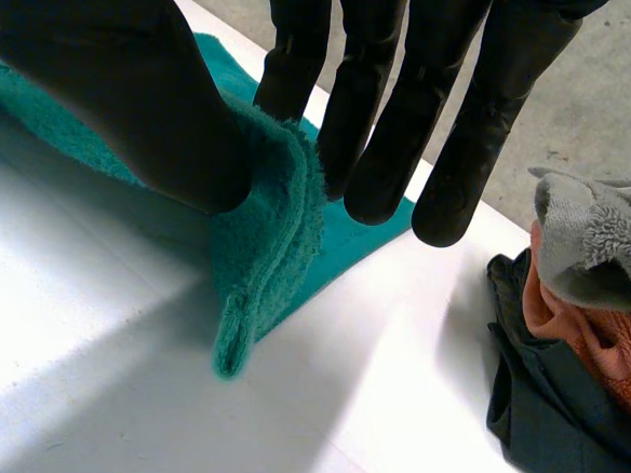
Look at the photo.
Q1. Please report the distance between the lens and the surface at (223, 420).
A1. 156 mm.

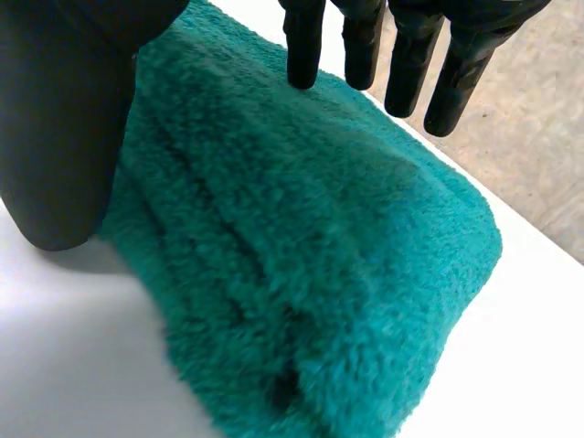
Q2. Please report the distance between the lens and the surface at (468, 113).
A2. 705 mm.

